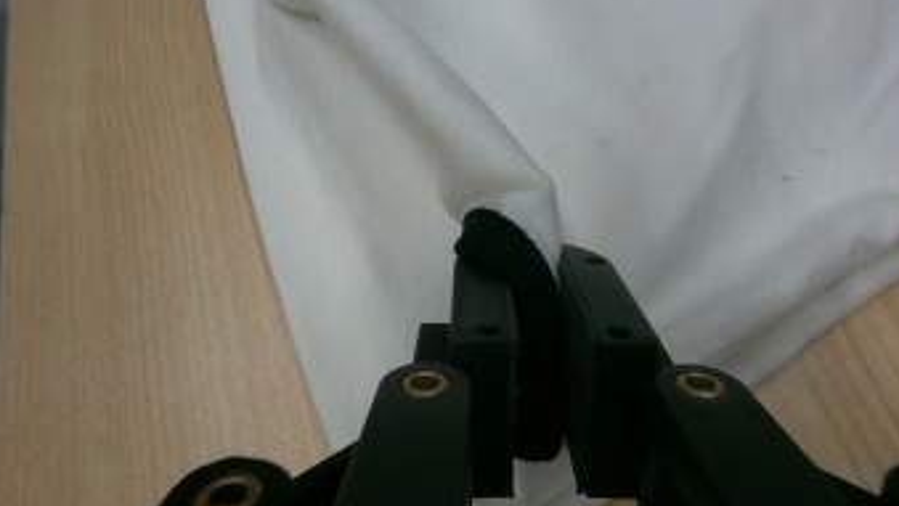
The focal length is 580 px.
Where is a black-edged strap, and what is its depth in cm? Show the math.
Pixel: (497, 247)
Endpoints: (489, 211), (559, 447)
Apparent span = √((559 - 489)² + (447 - 211)²) = 246 px
Physical span ≈ 4.0 cm
Distance from the camera = focal length · physical span / apparent span = 580 · 4.0 / 246 = 9.4 cm
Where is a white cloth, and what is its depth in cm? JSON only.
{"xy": [765, 115], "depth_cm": 15.5}
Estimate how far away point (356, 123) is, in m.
0.145
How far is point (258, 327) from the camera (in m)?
0.134
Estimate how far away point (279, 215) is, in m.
0.146
